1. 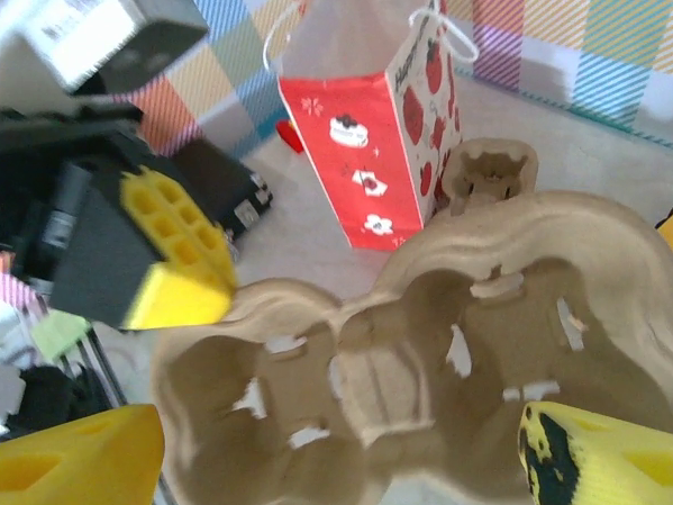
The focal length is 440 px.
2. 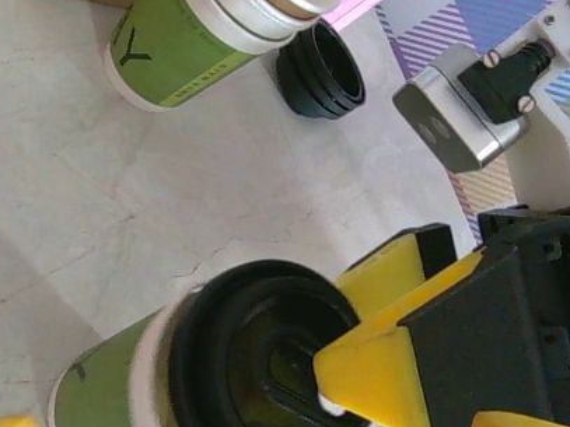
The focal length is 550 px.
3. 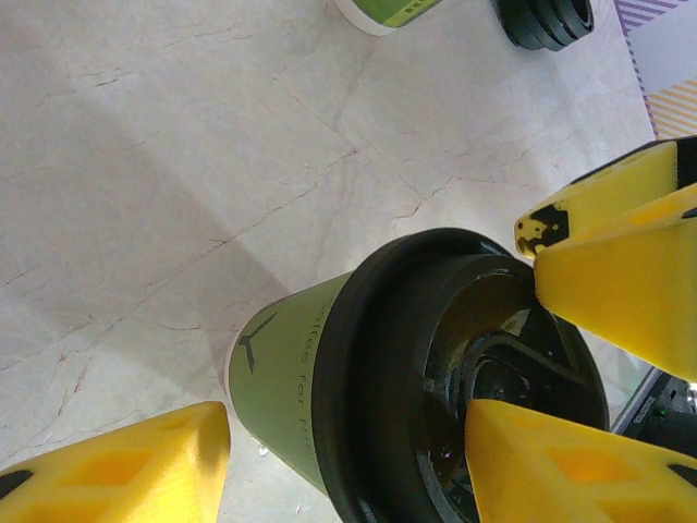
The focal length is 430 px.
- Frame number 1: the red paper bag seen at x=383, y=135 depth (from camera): 42 cm
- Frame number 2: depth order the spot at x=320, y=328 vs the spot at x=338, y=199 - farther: the spot at x=338, y=199
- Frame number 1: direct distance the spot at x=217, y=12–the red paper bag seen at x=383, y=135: 45 cm
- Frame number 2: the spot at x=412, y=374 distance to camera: 15 cm
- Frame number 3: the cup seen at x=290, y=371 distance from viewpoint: 12 cm
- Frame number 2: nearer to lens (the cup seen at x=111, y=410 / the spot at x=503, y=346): the spot at x=503, y=346
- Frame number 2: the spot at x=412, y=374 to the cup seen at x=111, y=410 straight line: 12 cm
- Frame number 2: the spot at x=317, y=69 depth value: 47 cm
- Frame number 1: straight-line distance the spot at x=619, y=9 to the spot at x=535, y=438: 60 cm
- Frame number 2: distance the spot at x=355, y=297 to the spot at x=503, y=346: 10 cm
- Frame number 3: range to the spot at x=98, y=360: 16 cm
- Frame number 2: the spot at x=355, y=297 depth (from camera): 24 cm
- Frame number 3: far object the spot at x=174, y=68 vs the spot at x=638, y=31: the spot at x=638, y=31
